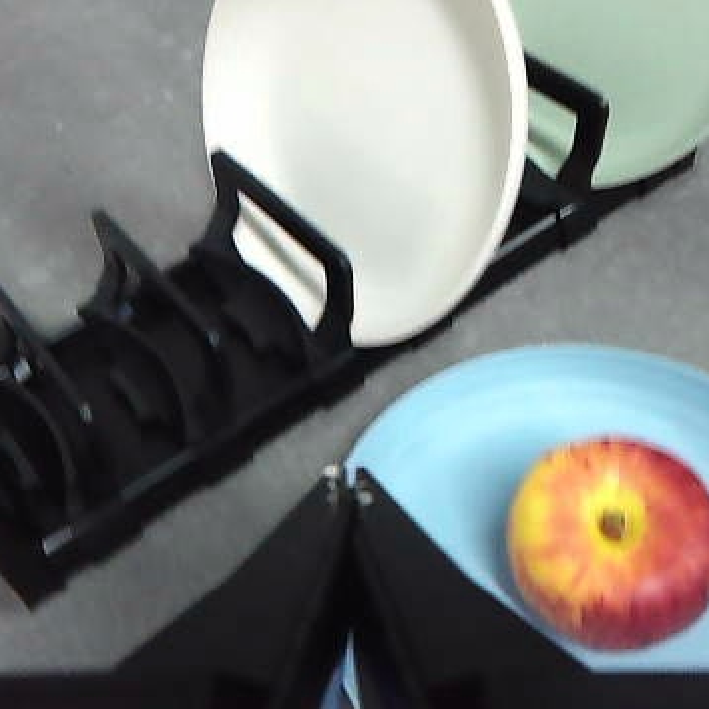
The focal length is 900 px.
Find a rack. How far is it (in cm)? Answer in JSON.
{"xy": [20, 459], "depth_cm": 38.6}
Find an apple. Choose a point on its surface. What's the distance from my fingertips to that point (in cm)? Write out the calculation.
Where the fingertips would meet: pixel (347, 498), depth ≈ 13.3 cm
Apple: pixel (614, 532), depth ≈ 30.1 cm
Ahead = object depth - fingertip depth = 30.1 - 13.3 = 16.8 cm
Right of the fingertips ≈ 8.9 cm
Down from the fingertips ≈ 4.5 cm
Straight-line distance = √(ahead² + right² + down²) = √(16.8² + 8.9² + 4.5²) = 19.5 cm
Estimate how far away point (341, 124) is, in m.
0.427
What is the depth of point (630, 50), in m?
0.461
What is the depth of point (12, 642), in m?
0.352
